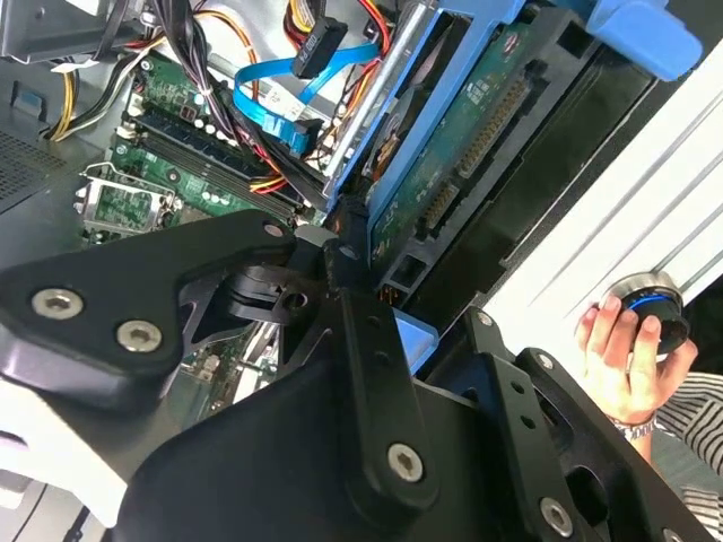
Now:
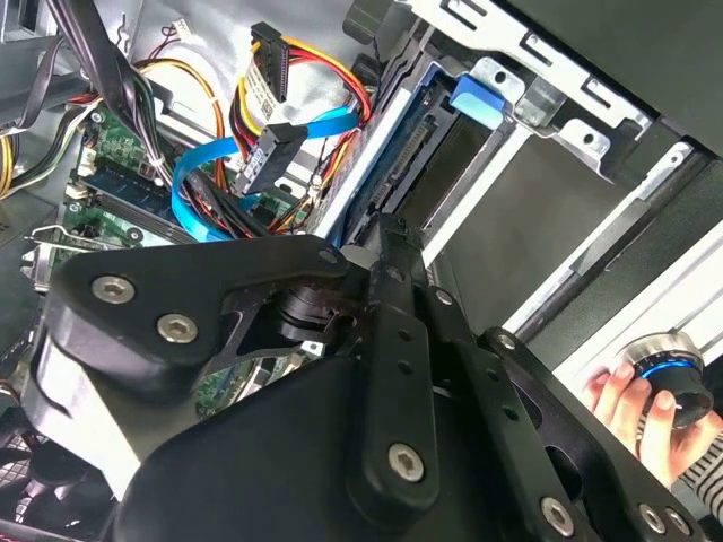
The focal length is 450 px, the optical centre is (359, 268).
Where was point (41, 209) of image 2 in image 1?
[89, 153]
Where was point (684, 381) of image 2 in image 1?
[664, 310]
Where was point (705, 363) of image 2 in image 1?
[684, 302]
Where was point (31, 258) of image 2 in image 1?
[83, 194]
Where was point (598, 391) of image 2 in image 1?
[589, 325]
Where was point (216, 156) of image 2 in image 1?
[264, 75]
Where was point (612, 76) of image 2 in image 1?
out of view
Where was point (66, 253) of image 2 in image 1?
[110, 194]
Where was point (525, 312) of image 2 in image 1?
hidden
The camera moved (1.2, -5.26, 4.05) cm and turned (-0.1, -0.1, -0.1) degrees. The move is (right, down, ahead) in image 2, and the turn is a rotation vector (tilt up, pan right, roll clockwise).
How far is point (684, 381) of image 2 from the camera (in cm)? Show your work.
Match in image 1: (664, 310)
Lens distortion: small
Corrected for the turn = (664, 310) rotated by (0.1, 0.1, 0.1) degrees = (665, 310)
Shift in y = 310 − 381 = -71 px
Pixels from centre = 310 − 268 = 42 px
Depth = (focal length × move down − pixels from centre × move ahead) / shift = (450 × (-5.26) − 42 × 4.05) / (-71) = (-2367 − 170.1) / (-71) = -2537.1 / (-71) = 35.7 cm
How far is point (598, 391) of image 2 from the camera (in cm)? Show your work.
Match in image 1: (589, 325)
Lens distortion: small
Corrected for the turn = (589, 325) rotated by (0.1, 0.1, 0.1) degrees = (590, 325)
Shift in y = 325 − 391 = -66 px
Pixels from centre = 325 − 268 = 57 px
Depth = (focal length × move down − pixels from centre × move ahead) / shift = (450 × (-5.26) − 57 × 4.05) / (-66) = (-2367 − 230.85) / (-66) = -2597.85 / (-66) = 39.4 cm
